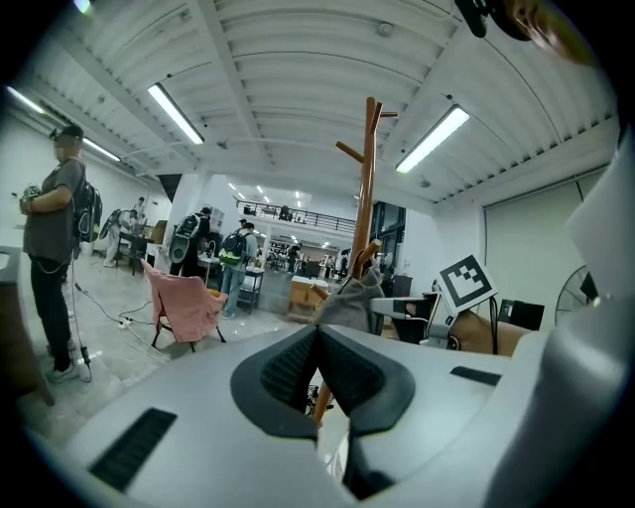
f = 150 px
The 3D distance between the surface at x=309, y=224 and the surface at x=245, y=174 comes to 2.2 meters.
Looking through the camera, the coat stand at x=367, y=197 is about 0.4 meters away.
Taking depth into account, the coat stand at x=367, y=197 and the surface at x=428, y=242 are 4.0 meters apart.
